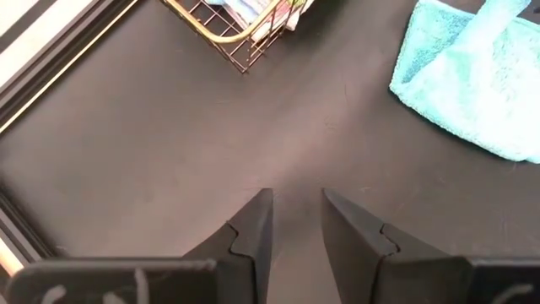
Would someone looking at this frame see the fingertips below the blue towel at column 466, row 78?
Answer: Yes.
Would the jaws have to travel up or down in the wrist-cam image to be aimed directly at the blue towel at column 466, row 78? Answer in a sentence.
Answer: In the wrist camera frame, the gripper points at the blue towel at column 466, row 78 by going up.
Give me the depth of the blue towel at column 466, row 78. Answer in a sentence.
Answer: Seen from the camera, the blue towel at column 466, row 78 lies at a depth of 29.7 cm.
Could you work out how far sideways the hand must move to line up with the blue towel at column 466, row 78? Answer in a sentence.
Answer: Lining my fingers up with the blue towel at column 466, row 78 takes a sideways move of 20.2 cm to the right.
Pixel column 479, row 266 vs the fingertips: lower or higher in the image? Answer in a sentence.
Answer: Pixel column 479, row 266 is lower in the image.
